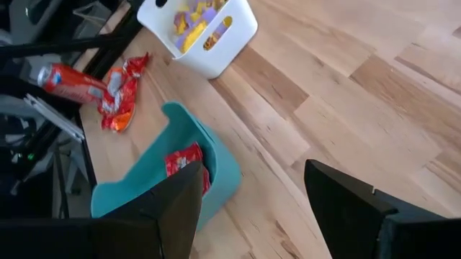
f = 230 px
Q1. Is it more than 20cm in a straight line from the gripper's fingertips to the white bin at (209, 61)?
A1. Yes.

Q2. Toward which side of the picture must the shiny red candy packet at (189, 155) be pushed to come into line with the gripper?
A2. Right.

